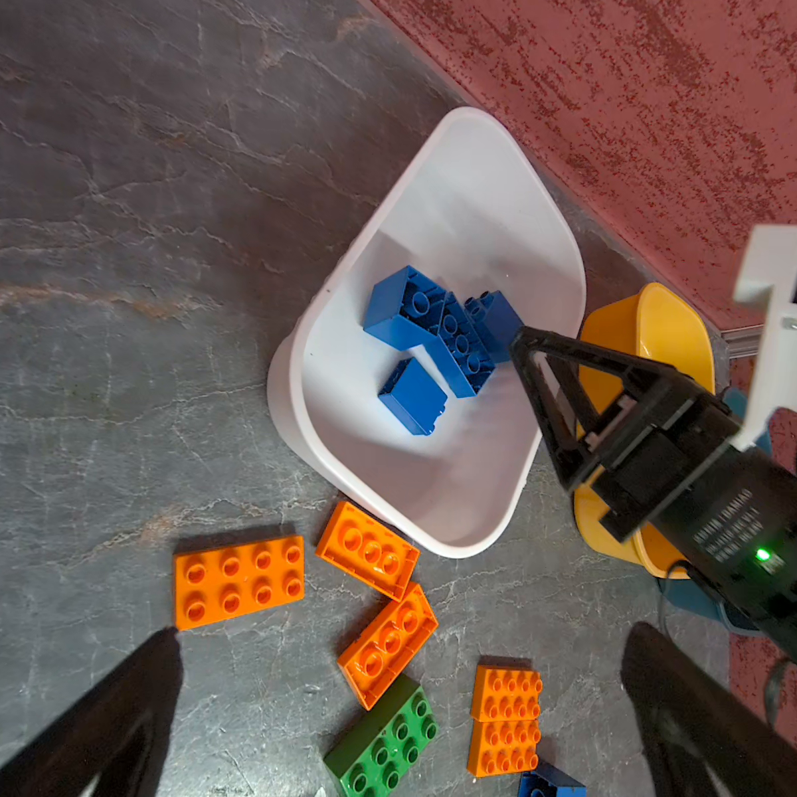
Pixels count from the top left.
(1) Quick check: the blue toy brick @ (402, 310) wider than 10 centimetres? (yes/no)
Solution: No
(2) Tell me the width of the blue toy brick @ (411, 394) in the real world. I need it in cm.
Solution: 4.2 centimetres
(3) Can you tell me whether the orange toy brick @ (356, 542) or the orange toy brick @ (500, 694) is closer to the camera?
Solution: The orange toy brick @ (356, 542)
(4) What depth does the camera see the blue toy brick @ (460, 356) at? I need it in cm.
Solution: 31.0 centimetres
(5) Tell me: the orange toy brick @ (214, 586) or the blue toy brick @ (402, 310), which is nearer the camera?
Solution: The orange toy brick
